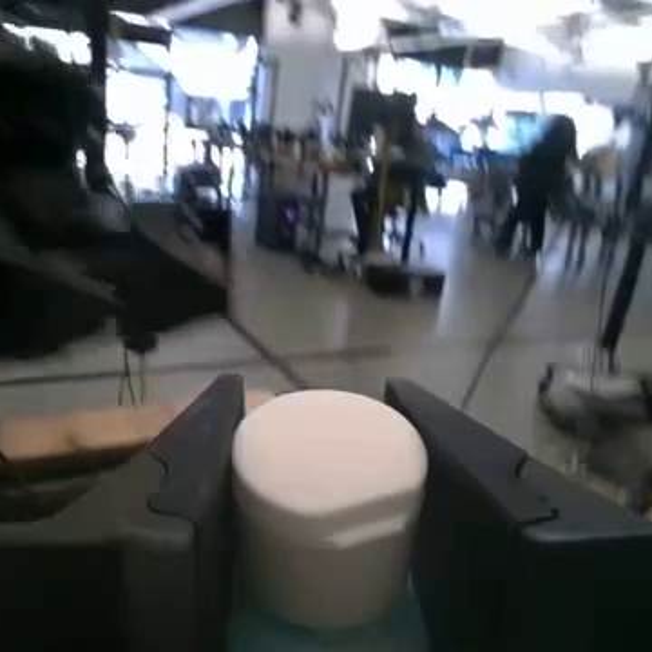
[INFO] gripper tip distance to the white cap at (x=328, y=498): 0.036 m.
